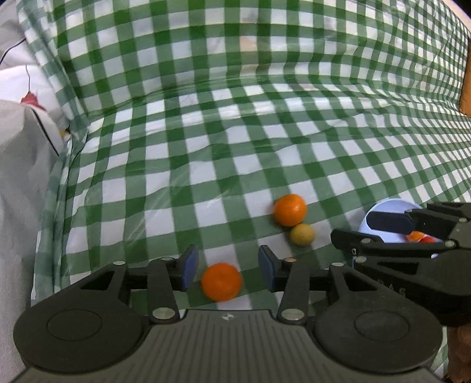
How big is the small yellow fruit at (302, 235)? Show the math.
Physical size ≈ 2.6 cm
Edges: (302, 223), (302, 246)
Size in the image = 246 - 223 = 23 px
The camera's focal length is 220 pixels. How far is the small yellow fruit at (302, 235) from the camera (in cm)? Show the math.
Depth = focal length × physical size / size in the image = 220 × 2.6 / 23 = 24.9 cm
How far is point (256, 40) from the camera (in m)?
0.333
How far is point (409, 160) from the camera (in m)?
0.310
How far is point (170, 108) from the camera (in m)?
0.359
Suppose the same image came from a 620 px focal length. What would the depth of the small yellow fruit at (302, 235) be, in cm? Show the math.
Depth = focal length × physical size / size in the image = 620 × 2.6 / 23 = 70.1 cm
